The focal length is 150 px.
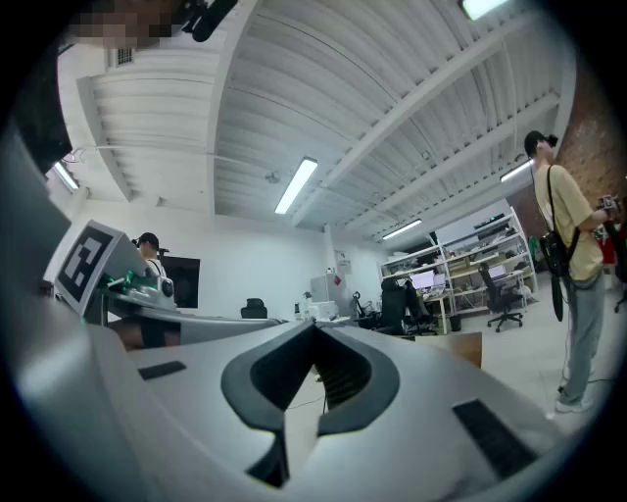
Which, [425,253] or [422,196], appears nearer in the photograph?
[422,196]

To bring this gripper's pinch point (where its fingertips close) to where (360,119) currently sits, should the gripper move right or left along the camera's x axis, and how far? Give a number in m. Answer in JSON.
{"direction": "right", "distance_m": 0.554}

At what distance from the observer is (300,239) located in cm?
345.7

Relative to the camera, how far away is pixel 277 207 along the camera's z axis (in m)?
2.28

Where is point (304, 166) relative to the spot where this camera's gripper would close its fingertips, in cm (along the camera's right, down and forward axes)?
(-10.8, -98.4, 145.8)

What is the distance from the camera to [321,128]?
152.2 cm

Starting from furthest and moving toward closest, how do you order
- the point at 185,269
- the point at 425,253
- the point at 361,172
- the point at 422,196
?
the point at 425,253 → the point at 422,196 → the point at 361,172 → the point at 185,269

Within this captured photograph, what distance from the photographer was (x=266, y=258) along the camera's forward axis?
288.7cm

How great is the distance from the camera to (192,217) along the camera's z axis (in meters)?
2.35

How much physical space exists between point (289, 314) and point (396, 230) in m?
3.38

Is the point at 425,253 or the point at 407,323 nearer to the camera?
the point at 407,323

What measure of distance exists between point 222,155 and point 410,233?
16.574 feet

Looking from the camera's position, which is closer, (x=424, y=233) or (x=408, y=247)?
(x=424, y=233)

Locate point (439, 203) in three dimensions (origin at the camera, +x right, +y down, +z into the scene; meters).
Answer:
(3.331, -1.172, 3.152)

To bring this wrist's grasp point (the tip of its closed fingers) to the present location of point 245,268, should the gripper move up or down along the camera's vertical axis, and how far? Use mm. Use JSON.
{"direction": "down", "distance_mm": 335}

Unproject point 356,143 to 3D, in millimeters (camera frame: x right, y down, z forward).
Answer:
(568, -1410, 1725)

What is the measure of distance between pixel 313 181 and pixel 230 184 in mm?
1403

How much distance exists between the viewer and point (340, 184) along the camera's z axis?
8.294 feet

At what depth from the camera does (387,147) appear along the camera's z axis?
5.828ft

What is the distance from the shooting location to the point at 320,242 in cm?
375.3

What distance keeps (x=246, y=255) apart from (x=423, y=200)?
422.1cm

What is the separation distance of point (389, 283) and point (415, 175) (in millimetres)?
2124

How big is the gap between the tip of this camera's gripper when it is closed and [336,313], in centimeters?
219.4

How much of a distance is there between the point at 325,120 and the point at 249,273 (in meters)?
2.67

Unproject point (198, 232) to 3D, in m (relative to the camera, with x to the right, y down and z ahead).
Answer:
(-2.158, -0.271, 2.331)

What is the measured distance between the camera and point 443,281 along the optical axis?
2.48 metres

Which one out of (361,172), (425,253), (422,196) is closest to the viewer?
(361,172)
